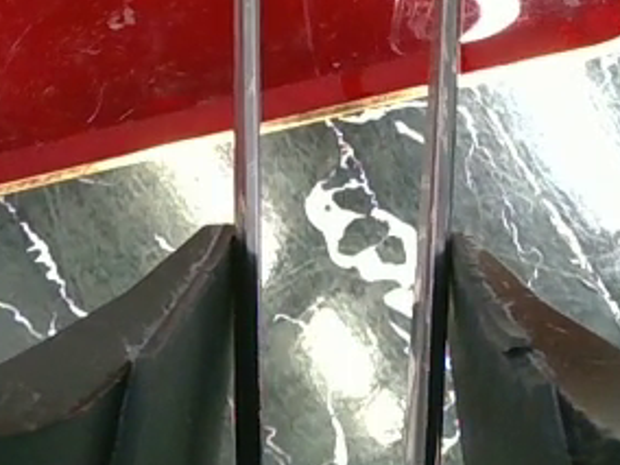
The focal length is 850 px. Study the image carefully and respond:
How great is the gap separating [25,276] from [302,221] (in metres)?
0.090

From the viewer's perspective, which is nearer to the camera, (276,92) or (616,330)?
(276,92)

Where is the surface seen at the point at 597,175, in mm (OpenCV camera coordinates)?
(87, -17, 254)

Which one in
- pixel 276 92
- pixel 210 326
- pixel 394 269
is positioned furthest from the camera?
pixel 394 269

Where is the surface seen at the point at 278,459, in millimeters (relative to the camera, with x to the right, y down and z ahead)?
(-10, 75, 292)

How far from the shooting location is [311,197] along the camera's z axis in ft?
0.856

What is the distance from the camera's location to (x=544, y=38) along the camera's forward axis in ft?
0.757

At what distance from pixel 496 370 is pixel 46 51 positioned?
0.619ft

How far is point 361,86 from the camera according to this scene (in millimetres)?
237

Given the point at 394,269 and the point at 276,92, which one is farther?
the point at 394,269

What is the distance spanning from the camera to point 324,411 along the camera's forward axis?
0.285m

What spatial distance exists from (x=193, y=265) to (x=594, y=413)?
69 mm

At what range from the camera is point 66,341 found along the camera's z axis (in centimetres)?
9.8

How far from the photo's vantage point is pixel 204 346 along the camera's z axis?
0.122m

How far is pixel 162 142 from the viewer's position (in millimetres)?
241

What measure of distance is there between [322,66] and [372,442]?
0.126m

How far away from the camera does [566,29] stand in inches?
9.06

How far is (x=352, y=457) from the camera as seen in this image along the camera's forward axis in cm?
29.1

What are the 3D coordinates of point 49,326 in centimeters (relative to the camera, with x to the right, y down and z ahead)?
(-8.3, 2.9, 28.0)

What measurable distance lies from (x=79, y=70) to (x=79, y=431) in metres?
0.197

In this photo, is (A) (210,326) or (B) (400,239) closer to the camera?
(A) (210,326)

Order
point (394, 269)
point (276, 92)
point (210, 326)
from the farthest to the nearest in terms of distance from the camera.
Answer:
point (394, 269) > point (276, 92) > point (210, 326)

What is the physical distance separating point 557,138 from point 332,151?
6.8 cm
